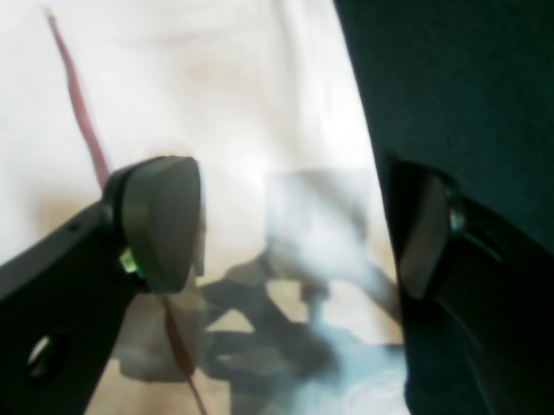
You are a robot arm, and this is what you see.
point column 213, row 40 depth estimate (millimeters) = 108
d(point column 382, row 105, point column 227, row 30) (millimeters) = 58
point column 148, row 145 z-depth (millimeters) = 116
d(point column 91, row 107, point column 213, row 40) (millimeters) = 50
